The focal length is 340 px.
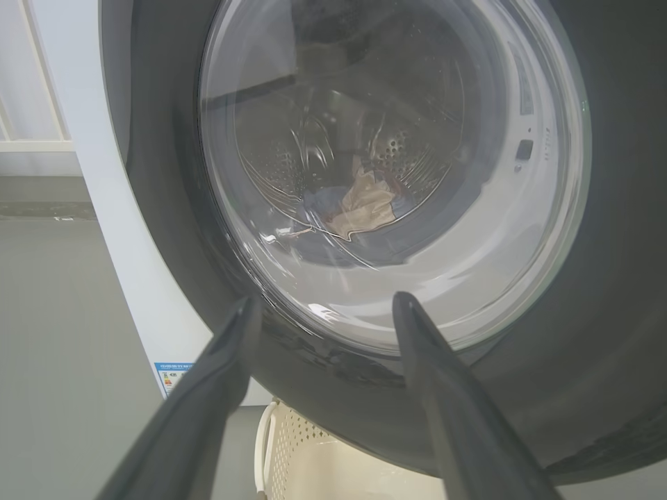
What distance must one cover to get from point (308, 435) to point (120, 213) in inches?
16.95

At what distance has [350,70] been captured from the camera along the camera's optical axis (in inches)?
14.57

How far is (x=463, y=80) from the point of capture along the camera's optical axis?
0.375m

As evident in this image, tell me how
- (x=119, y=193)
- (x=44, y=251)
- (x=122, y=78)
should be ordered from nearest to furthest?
(x=122, y=78) < (x=119, y=193) < (x=44, y=251)

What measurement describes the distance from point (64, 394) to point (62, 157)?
1025mm

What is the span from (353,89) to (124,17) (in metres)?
0.221

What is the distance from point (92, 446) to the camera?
1.730 feet

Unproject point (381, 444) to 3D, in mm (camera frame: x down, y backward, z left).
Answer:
(180, -301, -45)

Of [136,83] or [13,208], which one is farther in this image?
[13,208]

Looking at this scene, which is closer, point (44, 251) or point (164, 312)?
point (164, 312)

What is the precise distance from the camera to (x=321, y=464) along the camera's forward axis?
0.524 m

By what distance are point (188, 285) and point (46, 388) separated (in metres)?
0.487

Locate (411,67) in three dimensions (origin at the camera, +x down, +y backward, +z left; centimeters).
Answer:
(-19.8, -37.2, -8.6)

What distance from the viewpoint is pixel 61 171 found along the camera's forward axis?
50.68 inches

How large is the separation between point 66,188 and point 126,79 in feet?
4.155

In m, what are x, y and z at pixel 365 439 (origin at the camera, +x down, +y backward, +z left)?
(0.180, -0.309, -0.031)

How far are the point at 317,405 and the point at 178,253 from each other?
0.759 ft

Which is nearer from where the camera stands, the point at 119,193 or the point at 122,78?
the point at 122,78

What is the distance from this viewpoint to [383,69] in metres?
0.373

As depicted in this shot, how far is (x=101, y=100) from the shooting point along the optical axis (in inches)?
13.09

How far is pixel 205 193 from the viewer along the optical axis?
371 millimetres

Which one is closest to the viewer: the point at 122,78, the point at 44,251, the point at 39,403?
the point at 122,78

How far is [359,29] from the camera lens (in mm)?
346
